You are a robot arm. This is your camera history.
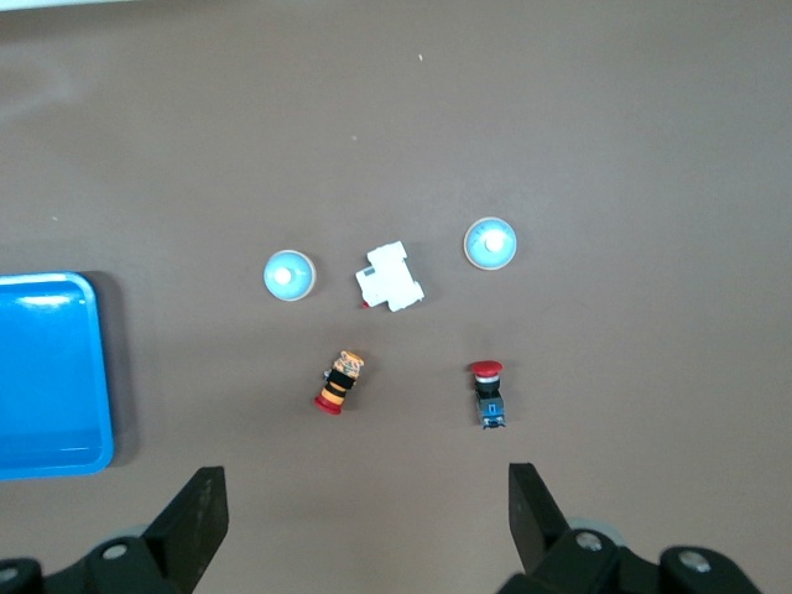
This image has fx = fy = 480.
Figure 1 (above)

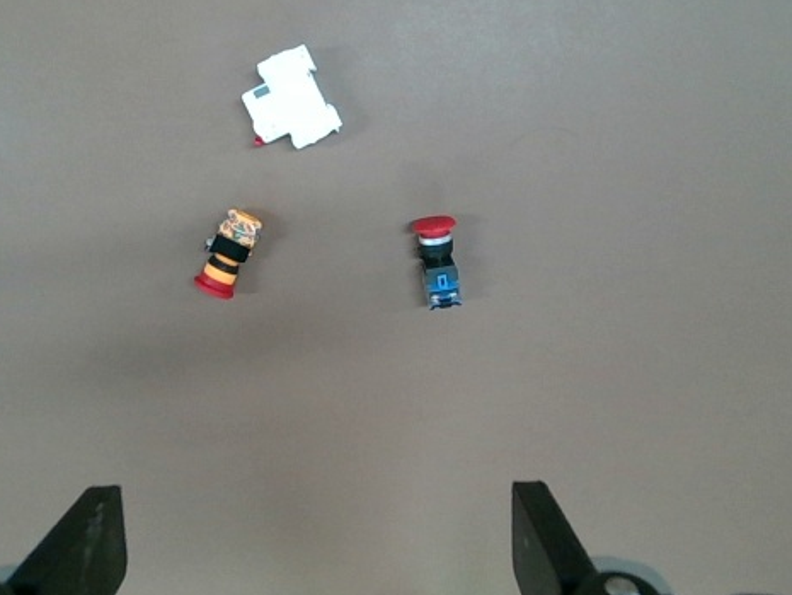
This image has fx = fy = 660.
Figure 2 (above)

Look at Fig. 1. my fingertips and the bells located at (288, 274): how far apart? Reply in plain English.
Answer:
43.9 centimetres in a straight line.
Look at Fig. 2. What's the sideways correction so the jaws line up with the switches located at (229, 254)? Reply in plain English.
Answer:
Approximately 10.2 centimetres to the left.
